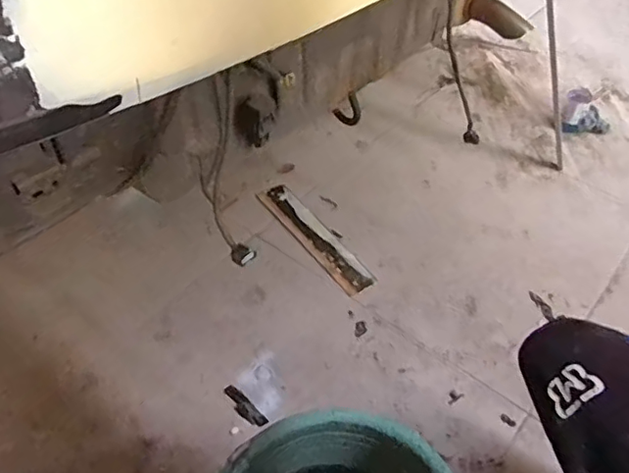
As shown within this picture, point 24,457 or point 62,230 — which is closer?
point 24,457

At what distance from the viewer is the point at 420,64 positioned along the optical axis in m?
1.55

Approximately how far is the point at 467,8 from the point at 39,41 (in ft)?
3.20

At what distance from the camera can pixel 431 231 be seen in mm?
1160

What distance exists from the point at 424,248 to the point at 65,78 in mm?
886

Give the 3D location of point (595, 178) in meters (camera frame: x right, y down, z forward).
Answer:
(0.633, -0.131, 1.294)

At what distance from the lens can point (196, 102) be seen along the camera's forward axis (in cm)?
61.1

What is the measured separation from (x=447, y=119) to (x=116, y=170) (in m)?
1.01

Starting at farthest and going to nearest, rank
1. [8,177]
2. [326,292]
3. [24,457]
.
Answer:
[326,292], [24,457], [8,177]

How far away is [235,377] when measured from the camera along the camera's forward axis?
0.93 m

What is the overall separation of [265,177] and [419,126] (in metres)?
0.42

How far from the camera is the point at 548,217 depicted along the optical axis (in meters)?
1.20

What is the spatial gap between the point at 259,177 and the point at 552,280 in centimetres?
62.9

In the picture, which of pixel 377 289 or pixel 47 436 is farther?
pixel 377 289

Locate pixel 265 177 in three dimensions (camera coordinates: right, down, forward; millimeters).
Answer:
(-108, -130, 1257)

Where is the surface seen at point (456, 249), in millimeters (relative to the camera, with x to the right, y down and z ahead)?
(278, 26, 1128)

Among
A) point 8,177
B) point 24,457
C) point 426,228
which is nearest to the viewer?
point 8,177

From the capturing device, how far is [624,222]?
3.946ft

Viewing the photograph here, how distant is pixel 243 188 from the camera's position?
1214 millimetres

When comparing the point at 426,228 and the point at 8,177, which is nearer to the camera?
the point at 8,177

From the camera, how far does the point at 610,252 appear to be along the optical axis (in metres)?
1.14

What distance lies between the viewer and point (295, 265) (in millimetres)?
1083

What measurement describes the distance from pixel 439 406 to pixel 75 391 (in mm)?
566
